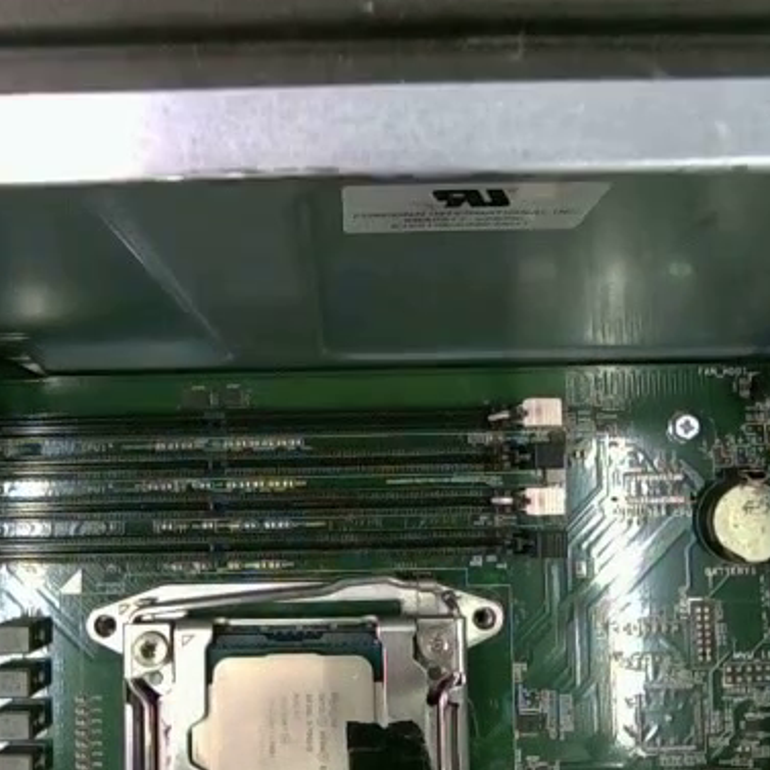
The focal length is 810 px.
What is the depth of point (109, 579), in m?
0.202
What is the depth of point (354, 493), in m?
0.201
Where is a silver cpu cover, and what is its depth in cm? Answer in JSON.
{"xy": [250, 677], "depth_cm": 19.3}
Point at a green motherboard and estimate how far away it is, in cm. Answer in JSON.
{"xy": [662, 670], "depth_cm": 20.0}
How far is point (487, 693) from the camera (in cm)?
20.0
